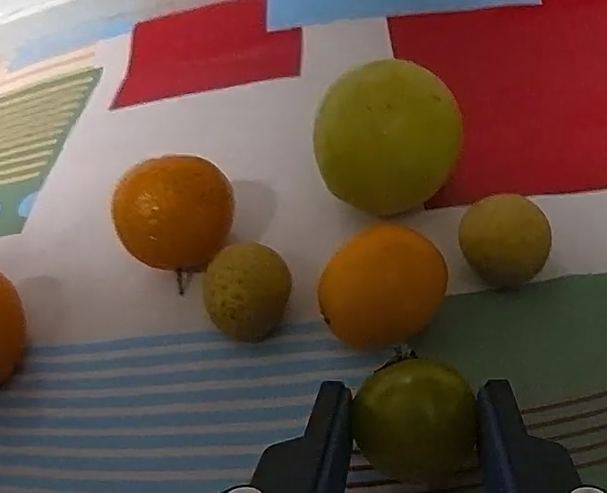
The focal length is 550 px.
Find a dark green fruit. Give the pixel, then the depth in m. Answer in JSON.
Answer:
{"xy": [414, 416], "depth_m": 0.105}

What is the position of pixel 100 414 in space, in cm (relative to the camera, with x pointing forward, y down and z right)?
(15.3, 4.9, -6.2)

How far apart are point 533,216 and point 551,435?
0.061 metres

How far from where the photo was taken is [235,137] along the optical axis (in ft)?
0.773

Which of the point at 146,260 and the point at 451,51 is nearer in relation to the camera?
the point at 146,260

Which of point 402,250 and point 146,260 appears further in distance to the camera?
point 146,260

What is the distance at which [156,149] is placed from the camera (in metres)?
0.241

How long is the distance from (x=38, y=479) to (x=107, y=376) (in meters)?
0.040

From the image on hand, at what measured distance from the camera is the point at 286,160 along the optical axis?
0.717 feet

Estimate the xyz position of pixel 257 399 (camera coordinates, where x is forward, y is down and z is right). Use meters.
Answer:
(0.147, 0.041, -0.013)

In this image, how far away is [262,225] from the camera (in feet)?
0.638

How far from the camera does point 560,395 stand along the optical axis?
0.128m

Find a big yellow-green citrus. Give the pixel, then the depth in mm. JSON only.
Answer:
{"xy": [388, 134], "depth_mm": 158}

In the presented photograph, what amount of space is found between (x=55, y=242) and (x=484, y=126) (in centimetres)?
18.1

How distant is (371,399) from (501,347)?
5.2 centimetres

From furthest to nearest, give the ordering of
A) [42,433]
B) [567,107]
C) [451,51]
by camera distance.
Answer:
[451,51], [567,107], [42,433]

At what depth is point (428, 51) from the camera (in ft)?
0.836

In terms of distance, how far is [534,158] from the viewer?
0.629 ft

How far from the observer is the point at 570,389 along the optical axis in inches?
5.08
